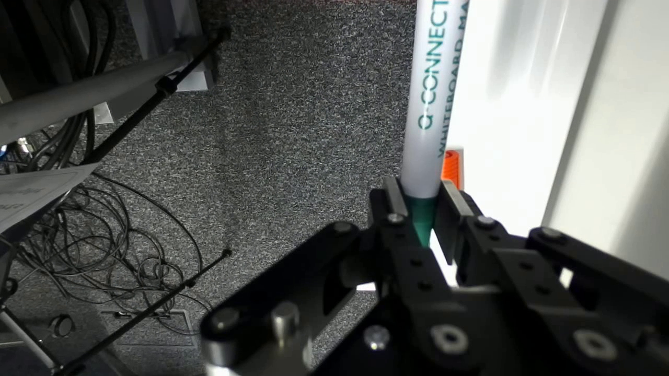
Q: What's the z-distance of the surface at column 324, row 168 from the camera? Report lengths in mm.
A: Approximately 1023 mm
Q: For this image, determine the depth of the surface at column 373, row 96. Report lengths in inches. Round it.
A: Approximately 36 in
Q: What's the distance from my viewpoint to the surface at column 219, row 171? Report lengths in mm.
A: Approximately 1044 mm
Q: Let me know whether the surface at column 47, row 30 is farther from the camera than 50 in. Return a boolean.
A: False
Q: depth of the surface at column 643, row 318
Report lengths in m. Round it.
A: Approximately 0.10 m
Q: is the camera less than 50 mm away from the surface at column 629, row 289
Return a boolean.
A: False
